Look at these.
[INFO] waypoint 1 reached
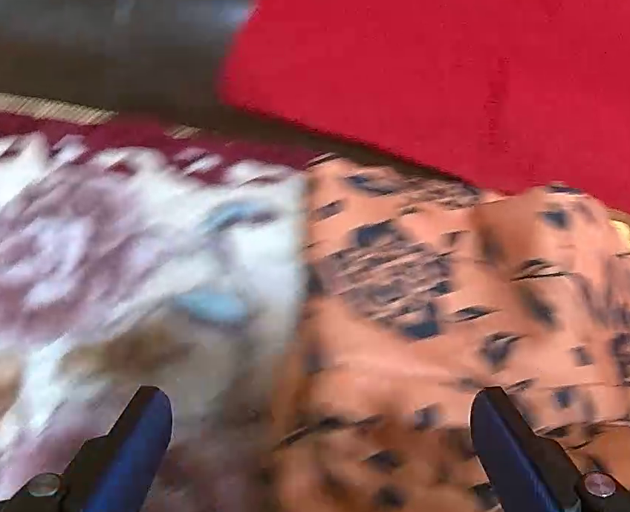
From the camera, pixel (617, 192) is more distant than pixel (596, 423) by 205 millimeters.
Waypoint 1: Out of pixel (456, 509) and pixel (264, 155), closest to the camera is pixel (456, 509).
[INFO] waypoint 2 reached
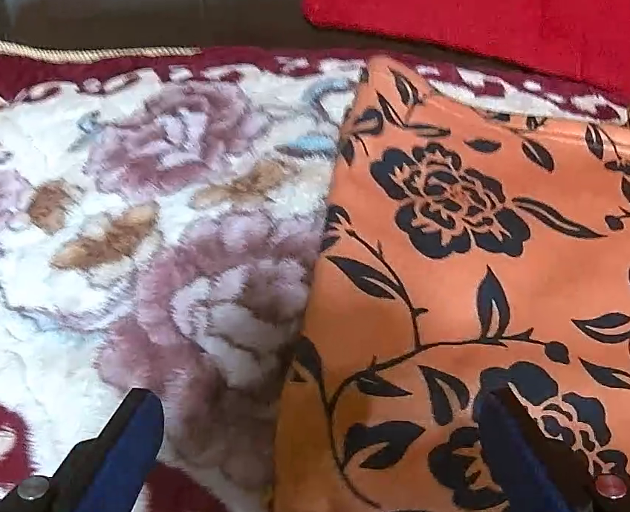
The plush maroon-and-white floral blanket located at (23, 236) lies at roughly 260 millimeters from the camera.
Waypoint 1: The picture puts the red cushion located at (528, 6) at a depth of 371 millimeters.
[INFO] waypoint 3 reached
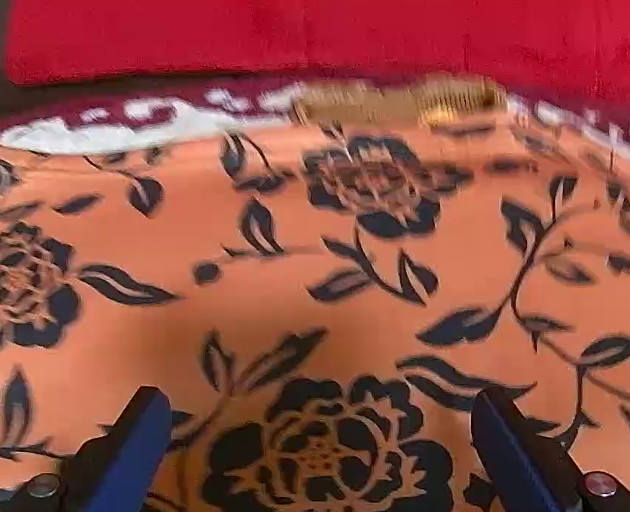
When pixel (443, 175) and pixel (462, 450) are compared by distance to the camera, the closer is pixel (462, 450).
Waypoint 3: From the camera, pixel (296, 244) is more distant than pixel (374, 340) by 29 millimeters.
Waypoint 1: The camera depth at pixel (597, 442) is 188 millimeters.
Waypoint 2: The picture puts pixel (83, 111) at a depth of 369 millimeters.
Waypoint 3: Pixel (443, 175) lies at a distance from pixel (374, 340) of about 94 millimeters.
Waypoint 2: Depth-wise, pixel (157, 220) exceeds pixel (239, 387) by 74 millimeters.
